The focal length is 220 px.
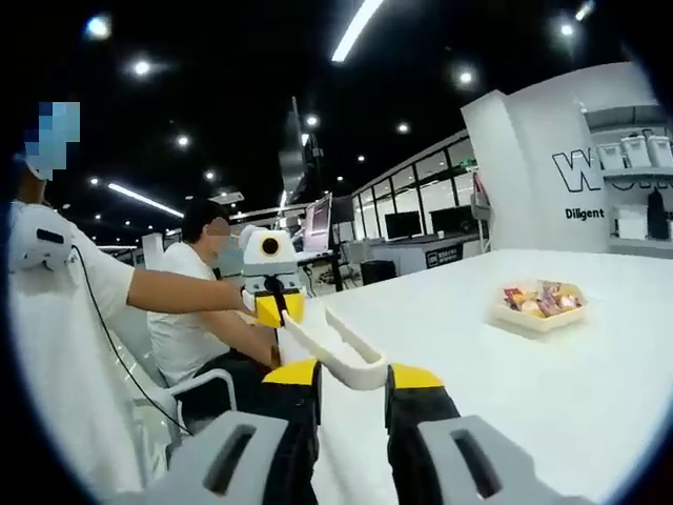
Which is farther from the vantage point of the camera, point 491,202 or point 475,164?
point 475,164

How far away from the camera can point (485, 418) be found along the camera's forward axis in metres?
0.145

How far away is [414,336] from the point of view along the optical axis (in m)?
0.362

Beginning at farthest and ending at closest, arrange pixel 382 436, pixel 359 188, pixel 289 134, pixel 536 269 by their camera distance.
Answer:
pixel 359 188
pixel 289 134
pixel 536 269
pixel 382 436

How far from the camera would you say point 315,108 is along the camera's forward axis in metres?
2.418

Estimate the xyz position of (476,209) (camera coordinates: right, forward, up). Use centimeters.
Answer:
(154.3, 229.7, 64.1)

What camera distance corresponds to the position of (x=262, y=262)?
11.37 inches

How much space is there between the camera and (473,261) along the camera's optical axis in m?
0.913

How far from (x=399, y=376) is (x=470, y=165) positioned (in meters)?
3.840

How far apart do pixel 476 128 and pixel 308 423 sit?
316.6 centimetres

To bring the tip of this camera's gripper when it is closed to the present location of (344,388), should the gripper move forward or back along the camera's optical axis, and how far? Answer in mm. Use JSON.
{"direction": "forward", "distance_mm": 122}

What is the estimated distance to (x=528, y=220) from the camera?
5.984 feet

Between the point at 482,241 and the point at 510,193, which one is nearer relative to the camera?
the point at 510,193

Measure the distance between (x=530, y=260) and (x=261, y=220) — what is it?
495.7 cm

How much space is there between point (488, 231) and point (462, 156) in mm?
1572

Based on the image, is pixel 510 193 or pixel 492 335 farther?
pixel 510 193

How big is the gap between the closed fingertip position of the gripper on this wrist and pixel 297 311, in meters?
0.122

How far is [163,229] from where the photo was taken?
3.987 metres

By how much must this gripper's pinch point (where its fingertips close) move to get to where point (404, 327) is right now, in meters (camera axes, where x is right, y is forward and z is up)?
(0.096, 0.278, -0.069)

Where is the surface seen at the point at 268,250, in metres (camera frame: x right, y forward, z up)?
(-0.111, 0.296, 0.017)

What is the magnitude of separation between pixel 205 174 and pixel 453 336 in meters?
4.465

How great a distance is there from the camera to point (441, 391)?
74mm

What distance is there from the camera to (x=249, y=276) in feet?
0.944

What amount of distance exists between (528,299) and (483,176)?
8.647 ft

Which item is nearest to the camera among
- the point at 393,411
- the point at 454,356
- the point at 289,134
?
the point at 393,411

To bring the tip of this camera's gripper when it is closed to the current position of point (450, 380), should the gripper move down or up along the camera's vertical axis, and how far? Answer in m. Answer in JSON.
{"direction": "down", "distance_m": 0.087}

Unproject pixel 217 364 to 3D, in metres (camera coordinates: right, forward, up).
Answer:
(-0.418, 0.563, -0.323)
